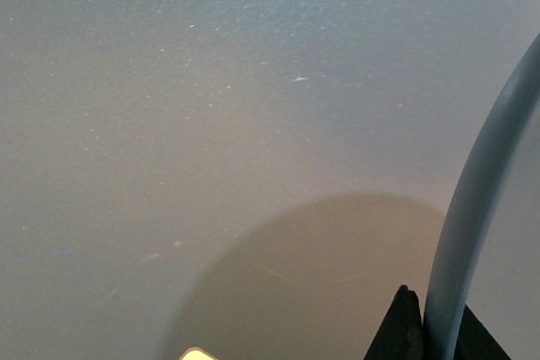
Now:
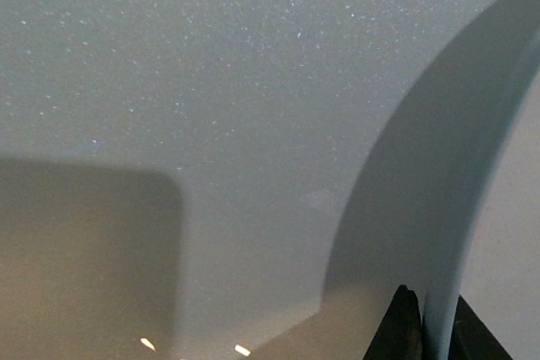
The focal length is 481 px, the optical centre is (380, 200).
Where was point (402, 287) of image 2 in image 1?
on the gripper
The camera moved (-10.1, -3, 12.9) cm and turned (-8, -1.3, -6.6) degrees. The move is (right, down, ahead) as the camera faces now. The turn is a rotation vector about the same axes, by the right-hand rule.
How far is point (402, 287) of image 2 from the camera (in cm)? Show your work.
Same point in image 1: it moves with the camera, so can't triangulate
Estimated depth ~ 9.3 cm
